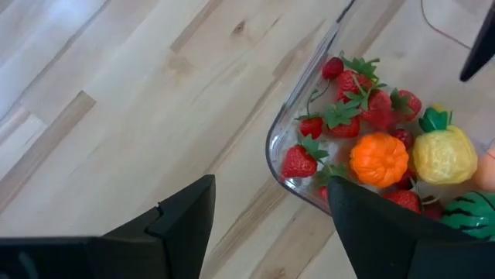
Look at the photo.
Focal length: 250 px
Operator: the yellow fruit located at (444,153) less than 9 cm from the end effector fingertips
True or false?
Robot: False.
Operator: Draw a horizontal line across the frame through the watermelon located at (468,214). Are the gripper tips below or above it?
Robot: The gripper tips appear above the watermelon located at (468,214) in the frame.
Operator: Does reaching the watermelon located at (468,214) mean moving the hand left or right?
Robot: That's right.
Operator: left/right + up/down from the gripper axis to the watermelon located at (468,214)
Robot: Aligning the claw with the watermelon located at (468,214) in the end effector's frame takes 6.9 in right and 2.9 in down.
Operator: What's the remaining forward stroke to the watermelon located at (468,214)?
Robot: That'd be 3.2 in.
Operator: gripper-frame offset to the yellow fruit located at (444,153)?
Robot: You'd move 6.4 in right, 1.2 in down and 4.2 in forward.
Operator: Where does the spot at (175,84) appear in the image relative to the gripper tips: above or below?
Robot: The spot at (175,84) appears above the gripper tips in the image.
